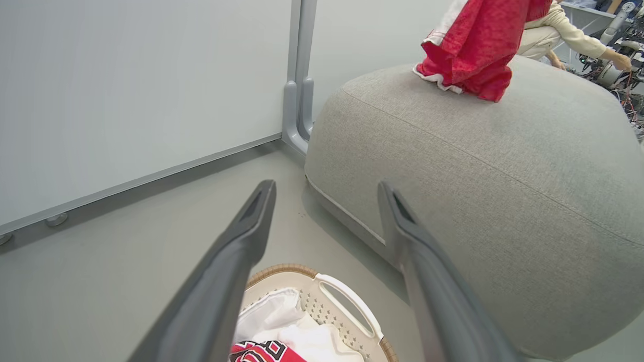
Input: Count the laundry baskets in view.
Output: There is one laundry basket.
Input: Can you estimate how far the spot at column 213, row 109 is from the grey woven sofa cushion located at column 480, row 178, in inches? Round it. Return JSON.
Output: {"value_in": 22}
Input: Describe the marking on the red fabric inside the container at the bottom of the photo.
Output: White lettering with dark outlines
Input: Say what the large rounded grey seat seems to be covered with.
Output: Woven fabric upholstery
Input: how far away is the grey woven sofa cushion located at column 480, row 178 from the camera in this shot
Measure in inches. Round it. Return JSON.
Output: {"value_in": 13}
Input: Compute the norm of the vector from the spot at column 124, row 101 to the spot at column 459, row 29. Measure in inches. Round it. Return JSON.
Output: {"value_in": 23}
